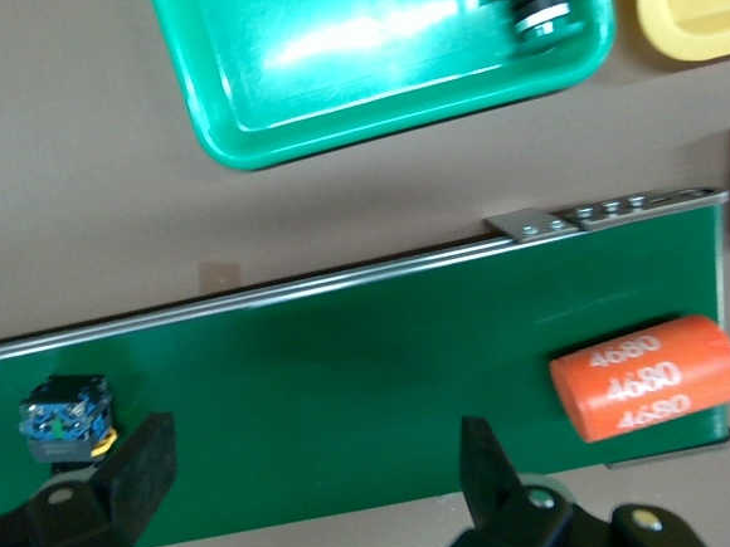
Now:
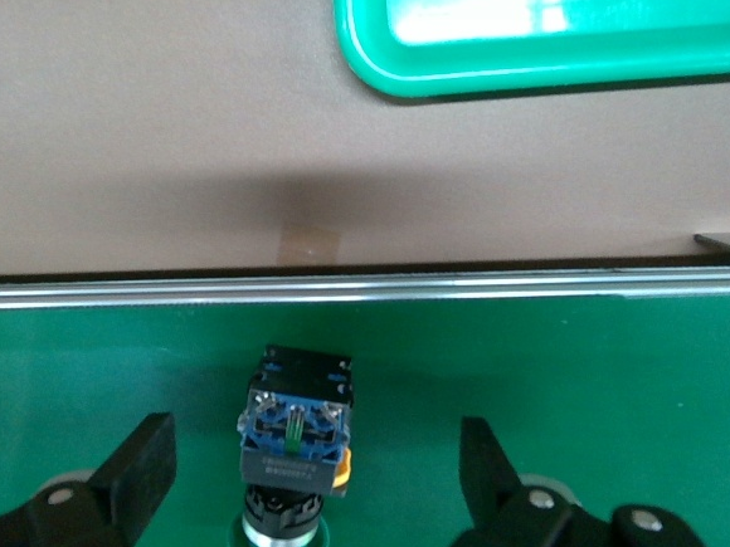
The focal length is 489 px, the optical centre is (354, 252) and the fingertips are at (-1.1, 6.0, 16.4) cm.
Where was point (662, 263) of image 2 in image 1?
[460, 243]
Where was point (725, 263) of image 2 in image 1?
[490, 237]
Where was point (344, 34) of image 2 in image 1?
[201, 138]
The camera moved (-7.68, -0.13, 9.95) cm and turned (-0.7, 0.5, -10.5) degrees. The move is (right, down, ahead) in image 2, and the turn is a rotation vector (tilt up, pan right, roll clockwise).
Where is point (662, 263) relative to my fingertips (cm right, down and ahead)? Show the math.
Same point in image 1: (460, 243)
Lens distortion: small
With the camera's turn undone = (460, 243) rotated by (0.7, -0.5, 10.5) degrees = (456, 256)
Parallax in x = 456 - 662 = -206 px
Pixels from centre = 456 - 354 = 102 px
Depth = (focal length * move right - pixels from centre * move ahead) / parallax = (489 * (-7.68) - 102 * 9.95) / (-206) = (-3755.52 - 1014.9) / (-206) = -4770.42 / (-206) = 23.2 cm
Right of the camera ~ 14.8 cm
Down from the camera ~ 0.5 cm
From the fingertips = (right, down, depth) - fingertips = (14.8, 0.5, 23.2) - (-1.1, 6.0, 16.4) = (15.9, -5.5, 6.8) cm
Between the fingers? no
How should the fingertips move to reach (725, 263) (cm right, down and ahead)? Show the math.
Same point in image 1: (490, 237)
Lens distortion: small
With the camera's turn undone = (490, 237) rotated by (0.7, -0.5, 10.5) degrees = (486, 256)
Parallax in x = 486 - 725 = -239 px
Pixels from centre = 486 - 354 = 132 px
Depth = (focal length * move right - pixels from centre * move ahead) / parallax = (489 * (-7.68) - 132 * 9.95) / (-239) = (-3755.52 - 1313.4) / (-239) = -5068.92 / (-239) = 21.2 cm
Right of the camera ~ 16.3 cm
Down from the camera ~ 0.5 cm
From the fingertips = (right, down, depth) - fingertips = (16.3, 0.5, 21.2) - (-1.1, 6.0, 16.4) = (17.4, -5.5, 4.8) cm
Between the fingers? no
